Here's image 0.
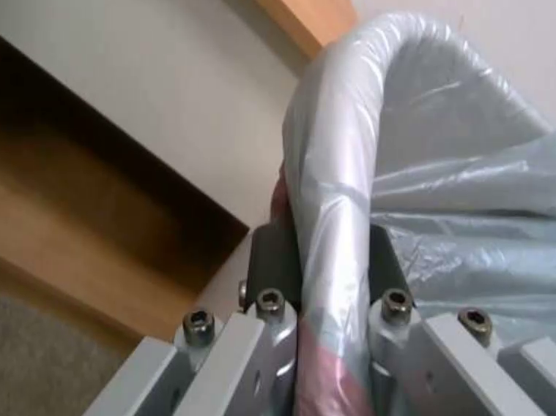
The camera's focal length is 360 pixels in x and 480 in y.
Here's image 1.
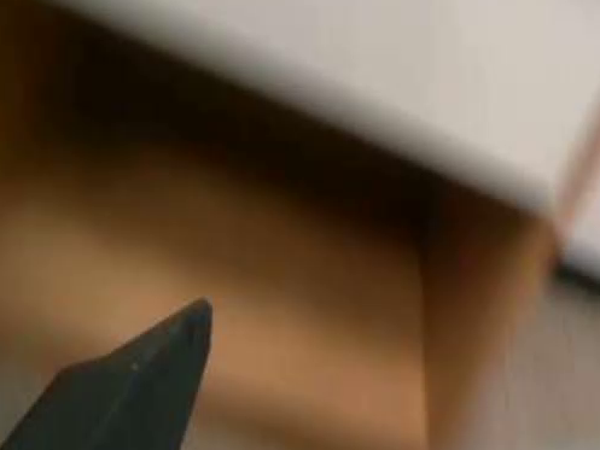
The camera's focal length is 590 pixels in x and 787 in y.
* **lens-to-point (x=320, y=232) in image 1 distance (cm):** 61.7
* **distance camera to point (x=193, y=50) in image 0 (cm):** 28.6
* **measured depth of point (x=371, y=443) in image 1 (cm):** 48.0
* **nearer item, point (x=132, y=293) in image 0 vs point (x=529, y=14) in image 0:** point (x=132, y=293) in image 0
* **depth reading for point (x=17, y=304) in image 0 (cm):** 45.4
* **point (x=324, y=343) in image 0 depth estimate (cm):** 9.3
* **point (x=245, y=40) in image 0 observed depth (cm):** 28.1
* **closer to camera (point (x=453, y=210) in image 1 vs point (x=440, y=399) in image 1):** point (x=440, y=399) in image 1
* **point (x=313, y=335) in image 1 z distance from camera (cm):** 53.2
